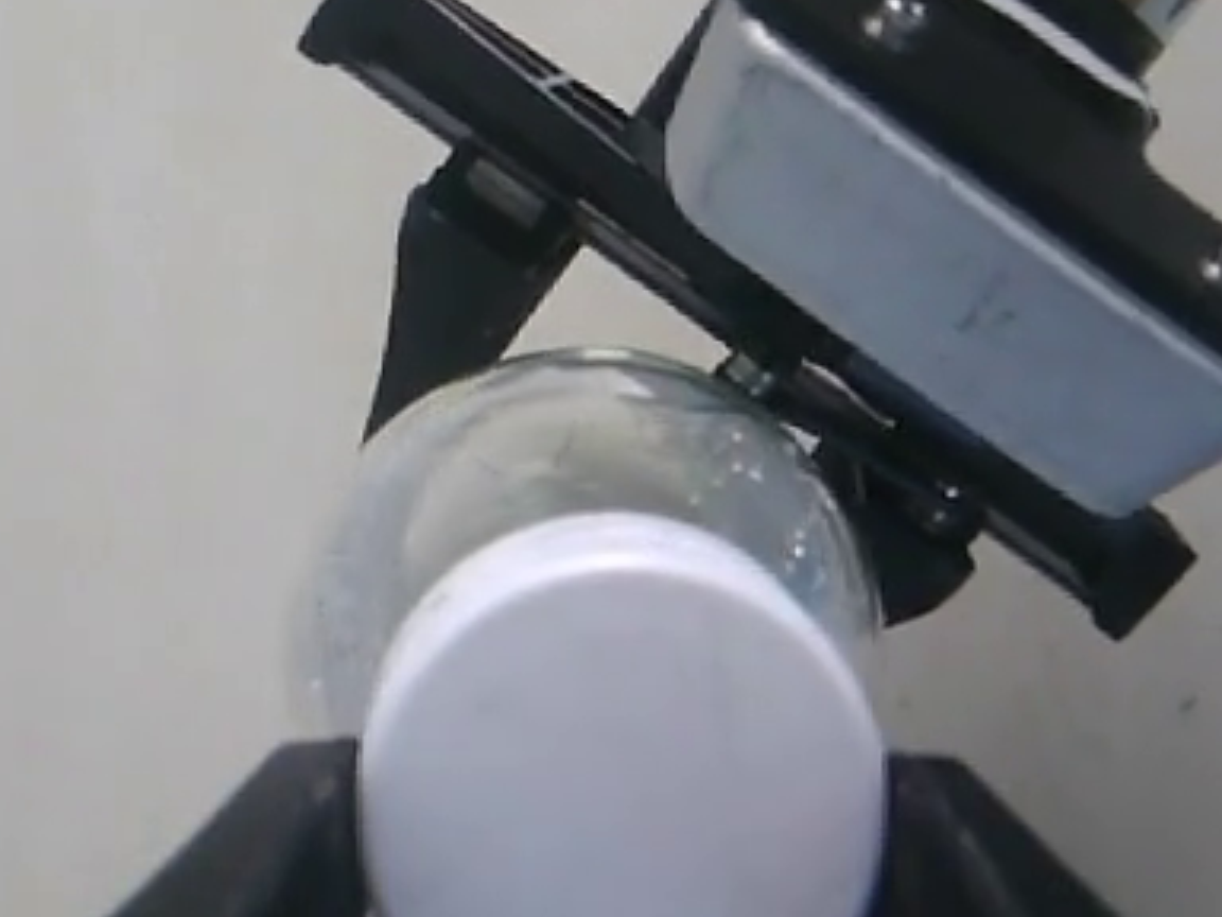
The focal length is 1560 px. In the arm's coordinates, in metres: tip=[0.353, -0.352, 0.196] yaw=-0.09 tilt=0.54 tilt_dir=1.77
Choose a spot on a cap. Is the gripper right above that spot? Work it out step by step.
Cap: pixel (625, 800)
Going straight down, the gripper lands at: (796, 752)
Error right in the image ≈ 0.000 m
Error up in the image ≈ 0.006 m, after correcting for the viewing angle (in raw pixels, the point is below the landing spot)
Image right, in the arm's axes = (cos(yaw), sin(yaw)) = (cos(-0.09), sin(-0.09)) = (0.996, -0.090)
Image up, in the arm's axes = (-sin(yaw), cos(yaw)) = (0.090, 0.996)
Move = error right × image right + error up × image up = 0.000 × (0.996, -0.090) + 0.006 × (0.090, 0.996) = (0.001, 0.006) m
Target = tip + move = (0.353, -0.352) + (0.001, 0.006) = (0.354, -0.346) m
Distance to move = √(0.001² + 0.006²) = 0.006 m
Lined up (within 0.02 m)? 0.006 < 0.02, so yes
